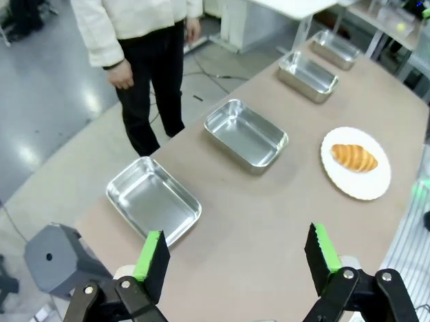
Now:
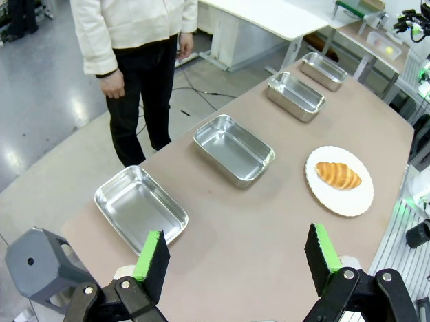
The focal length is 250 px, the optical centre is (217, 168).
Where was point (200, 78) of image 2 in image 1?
[211, 62]
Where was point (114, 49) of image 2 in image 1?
[119, 40]
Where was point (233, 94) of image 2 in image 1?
[245, 77]
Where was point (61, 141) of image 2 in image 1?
[75, 134]
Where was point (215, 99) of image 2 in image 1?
[227, 82]
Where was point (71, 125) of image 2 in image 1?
[84, 118]
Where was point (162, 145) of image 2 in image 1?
[176, 132]
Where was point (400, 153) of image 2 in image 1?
[415, 132]
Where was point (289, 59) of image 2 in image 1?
[300, 38]
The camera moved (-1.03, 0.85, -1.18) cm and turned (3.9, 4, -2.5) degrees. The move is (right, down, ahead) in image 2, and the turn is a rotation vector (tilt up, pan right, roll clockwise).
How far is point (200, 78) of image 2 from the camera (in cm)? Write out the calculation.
Same point in image 1: (211, 62)
Lens distortion: too large to triangulate
Estimated depth: about 217.2 cm
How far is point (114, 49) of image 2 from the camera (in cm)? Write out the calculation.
Same point in image 1: (119, 40)
Lens distortion: too large to triangulate
Estimated depth: about 76.0 cm
